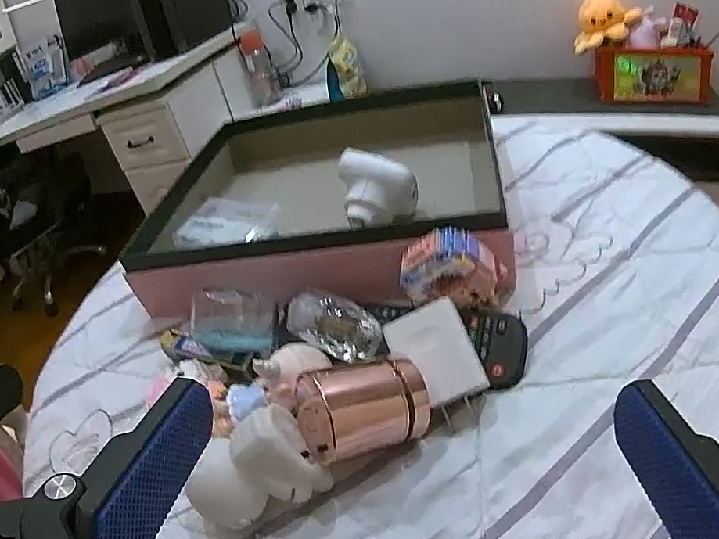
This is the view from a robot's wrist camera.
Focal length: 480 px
1. Suppose a light puff of air blows the orange plush near [604, 19] slightly toward the camera's left. Do the orange plush near [604, 19] and the rose-gold cylinder near [351, 408] end up closer together or further apart?
closer together
2. Consider two statements: the rose-gold cylinder near [351, 408] is to the right of the orange plush near [604, 19], and the rose-gold cylinder near [351, 408] is to the left of the orange plush near [604, 19]. Which statement fails, the second claim or the first claim?
the first claim
